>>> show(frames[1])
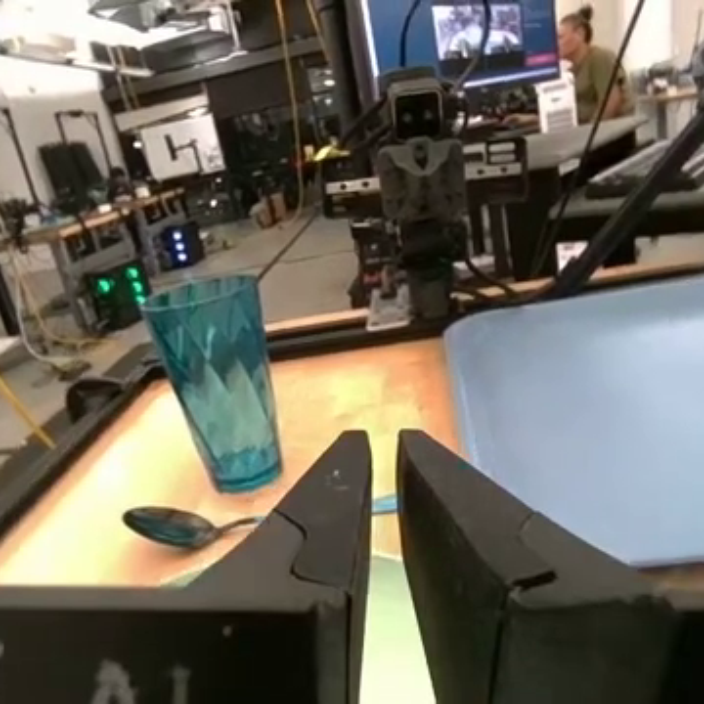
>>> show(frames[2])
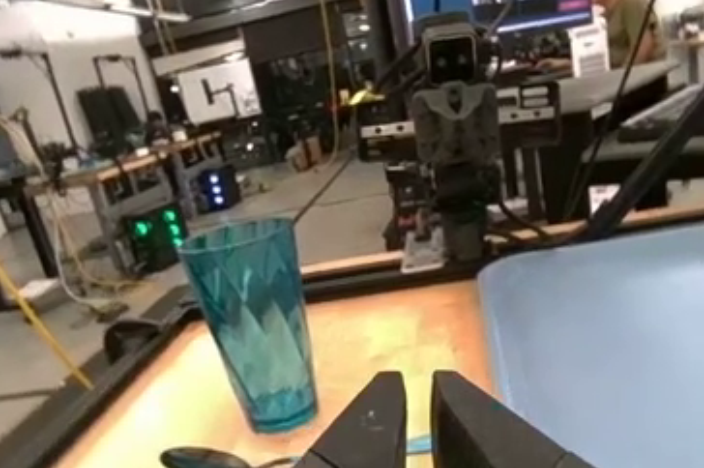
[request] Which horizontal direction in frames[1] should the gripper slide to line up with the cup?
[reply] left
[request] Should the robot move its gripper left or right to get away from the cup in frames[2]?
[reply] right
